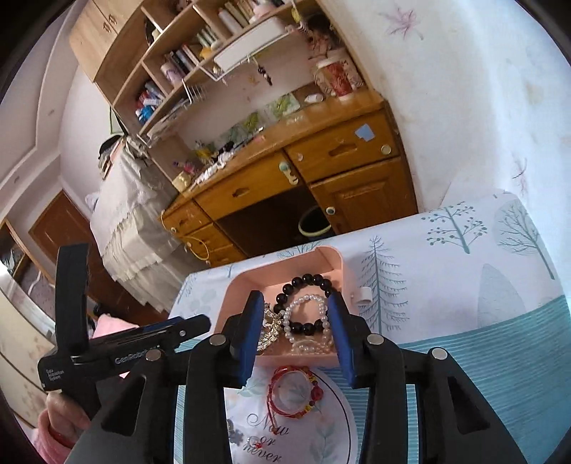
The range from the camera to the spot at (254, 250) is 131.4 cm.
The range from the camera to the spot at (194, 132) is 140.3 cm.
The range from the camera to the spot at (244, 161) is 84.0 cm.
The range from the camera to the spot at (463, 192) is 27.2 cm.
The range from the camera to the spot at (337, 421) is 17.0 cm.
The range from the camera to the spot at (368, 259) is 30.5 cm.
